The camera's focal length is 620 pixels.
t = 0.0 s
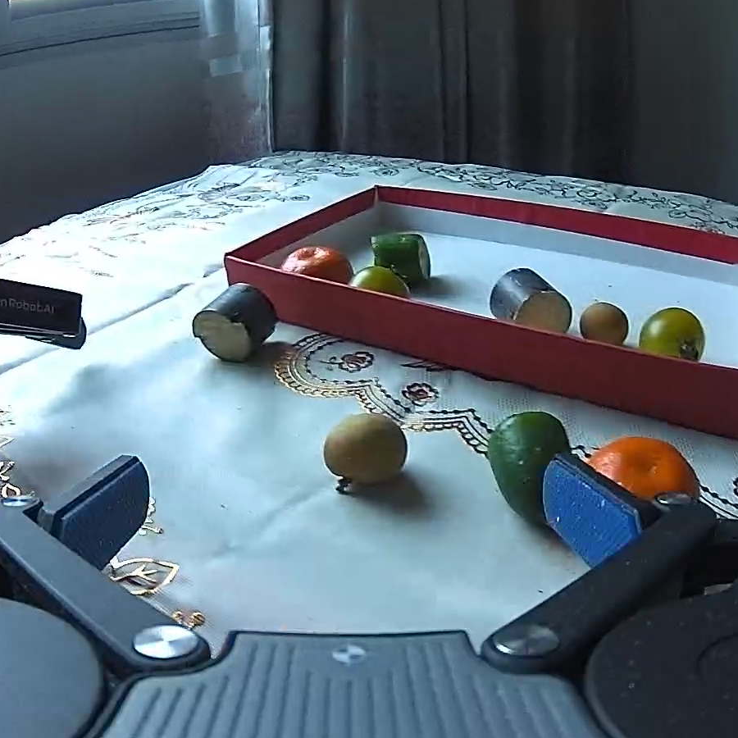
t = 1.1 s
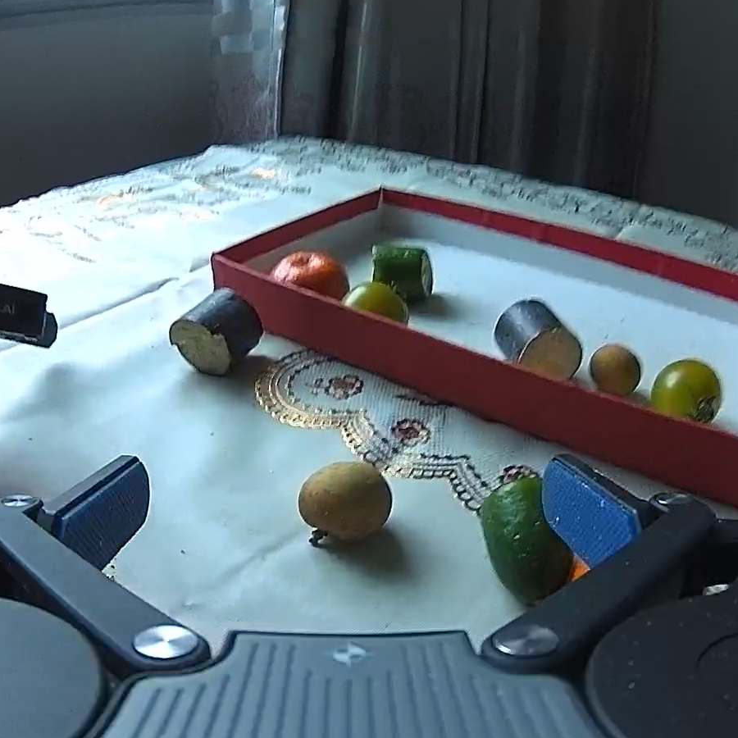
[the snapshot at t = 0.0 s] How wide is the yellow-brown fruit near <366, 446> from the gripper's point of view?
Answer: 3.1 cm
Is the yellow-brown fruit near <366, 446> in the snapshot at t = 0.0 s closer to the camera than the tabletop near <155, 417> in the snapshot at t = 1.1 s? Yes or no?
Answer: Yes
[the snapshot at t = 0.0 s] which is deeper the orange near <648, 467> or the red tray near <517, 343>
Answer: The red tray
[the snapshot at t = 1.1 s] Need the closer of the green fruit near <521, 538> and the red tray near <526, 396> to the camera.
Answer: The green fruit
